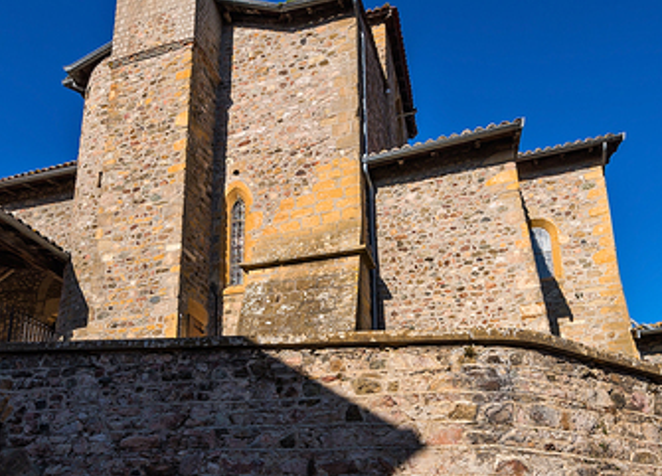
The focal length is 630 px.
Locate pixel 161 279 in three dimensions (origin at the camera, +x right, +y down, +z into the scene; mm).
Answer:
(-3365, 851, 12420)

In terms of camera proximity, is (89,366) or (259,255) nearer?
(89,366)

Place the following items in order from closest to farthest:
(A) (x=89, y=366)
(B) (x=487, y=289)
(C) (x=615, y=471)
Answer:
1. (C) (x=615, y=471)
2. (A) (x=89, y=366)
3. (B) (x=487, y=289)

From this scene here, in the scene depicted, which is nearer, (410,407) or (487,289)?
(410,407)

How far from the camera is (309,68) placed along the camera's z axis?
15046 millimetres

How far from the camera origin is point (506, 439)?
5775 mm

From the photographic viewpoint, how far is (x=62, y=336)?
41.1 ft

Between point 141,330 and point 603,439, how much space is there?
8.73 m

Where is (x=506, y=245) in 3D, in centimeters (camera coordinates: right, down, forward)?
(339, 20, 1237)

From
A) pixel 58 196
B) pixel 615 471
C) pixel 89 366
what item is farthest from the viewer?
pixel 58 196

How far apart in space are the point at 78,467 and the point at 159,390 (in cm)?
122

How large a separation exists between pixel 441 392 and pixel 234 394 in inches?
84.9

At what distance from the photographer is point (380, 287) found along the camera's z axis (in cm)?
1299

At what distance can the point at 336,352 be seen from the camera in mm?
6468

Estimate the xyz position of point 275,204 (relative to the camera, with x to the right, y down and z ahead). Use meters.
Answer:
(-1.19, -0.66, 13.69)

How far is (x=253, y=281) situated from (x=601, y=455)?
297 inches

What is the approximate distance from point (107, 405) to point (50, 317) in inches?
367

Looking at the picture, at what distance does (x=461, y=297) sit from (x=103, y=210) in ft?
25.1

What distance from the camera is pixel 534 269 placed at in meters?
11.8

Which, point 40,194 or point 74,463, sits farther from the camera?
point 40,194

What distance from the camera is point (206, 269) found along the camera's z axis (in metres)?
13.5

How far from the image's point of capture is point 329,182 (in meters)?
13.4

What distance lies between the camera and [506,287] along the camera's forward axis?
39.3 ft
